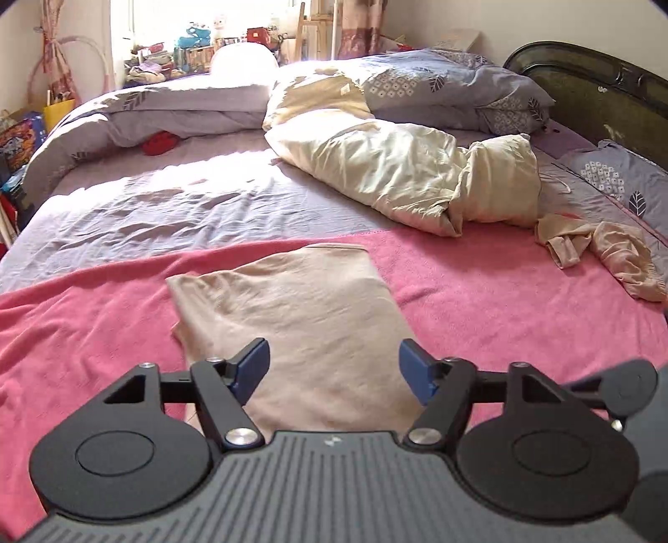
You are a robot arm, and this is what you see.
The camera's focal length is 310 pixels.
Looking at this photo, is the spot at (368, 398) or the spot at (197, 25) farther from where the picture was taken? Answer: spot at (197, 25)
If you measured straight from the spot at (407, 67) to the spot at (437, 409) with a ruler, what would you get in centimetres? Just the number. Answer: 99.9
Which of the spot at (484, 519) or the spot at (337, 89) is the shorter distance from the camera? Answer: spot at (484, 519)
